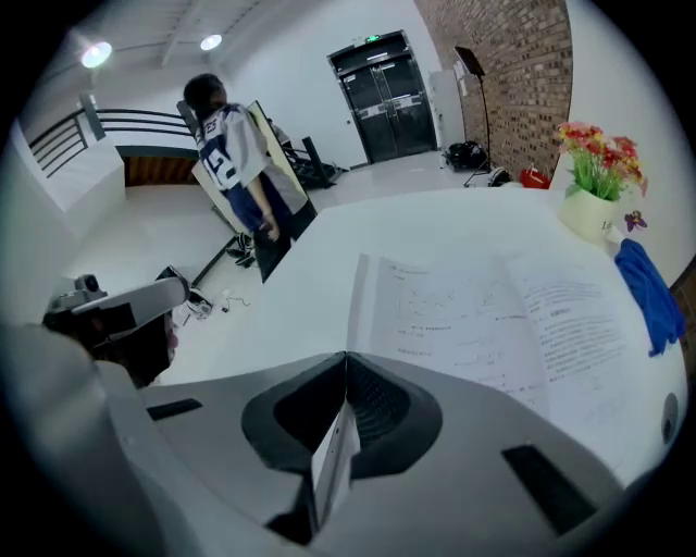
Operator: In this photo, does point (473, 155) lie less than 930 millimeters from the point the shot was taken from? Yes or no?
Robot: No
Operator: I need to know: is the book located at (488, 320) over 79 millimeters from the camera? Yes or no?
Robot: Yes
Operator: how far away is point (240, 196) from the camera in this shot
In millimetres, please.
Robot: Approximately 667 millimeters
